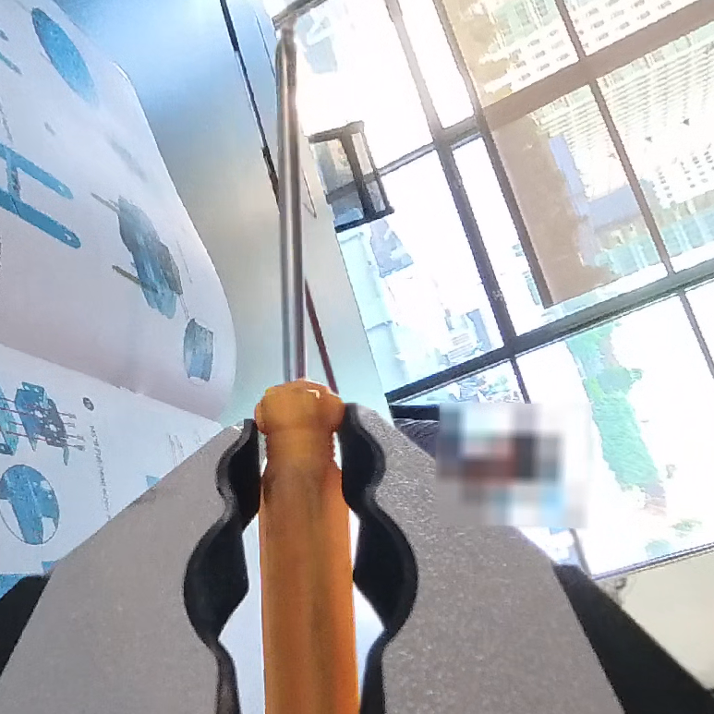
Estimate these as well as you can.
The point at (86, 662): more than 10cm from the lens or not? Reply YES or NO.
NO
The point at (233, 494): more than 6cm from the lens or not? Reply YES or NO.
YES
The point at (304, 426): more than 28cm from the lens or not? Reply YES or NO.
NO
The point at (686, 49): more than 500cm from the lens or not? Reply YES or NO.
NO
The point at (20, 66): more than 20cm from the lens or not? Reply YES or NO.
YES
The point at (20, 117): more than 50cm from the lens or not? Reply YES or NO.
NO
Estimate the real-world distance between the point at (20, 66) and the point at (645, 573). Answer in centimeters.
348.1
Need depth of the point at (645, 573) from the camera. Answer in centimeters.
329.0
